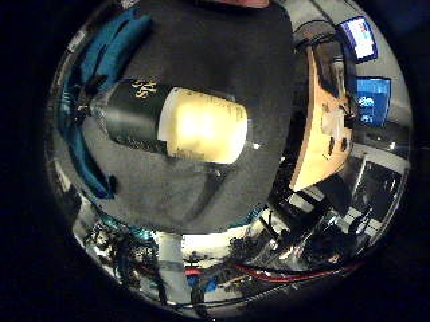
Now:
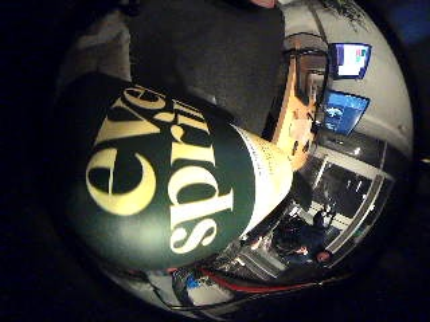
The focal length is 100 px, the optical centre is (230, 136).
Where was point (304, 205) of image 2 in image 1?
[340, 211]
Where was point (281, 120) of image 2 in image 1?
[310, 115]
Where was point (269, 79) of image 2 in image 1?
[286, 74]
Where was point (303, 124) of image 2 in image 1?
[335, 117]
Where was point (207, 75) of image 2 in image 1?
[222, 80]
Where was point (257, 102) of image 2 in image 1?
[277, 98]
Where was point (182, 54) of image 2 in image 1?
[197, 66]
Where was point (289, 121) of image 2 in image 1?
[319, 116]
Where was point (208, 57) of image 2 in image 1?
[221, 64]
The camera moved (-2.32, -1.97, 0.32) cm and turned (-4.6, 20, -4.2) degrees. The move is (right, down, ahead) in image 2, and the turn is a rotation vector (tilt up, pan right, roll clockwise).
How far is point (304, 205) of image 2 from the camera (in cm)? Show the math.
Same point in image 1: (340, 211)
Lens distortion: too large to triangulate
Estimated depth ≈ 44.7 cm
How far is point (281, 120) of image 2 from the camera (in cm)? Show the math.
Same point in image 1: (310, 115)
Lens distortion: too large to triangulate
Estimated depth ≈ 35.9 cm
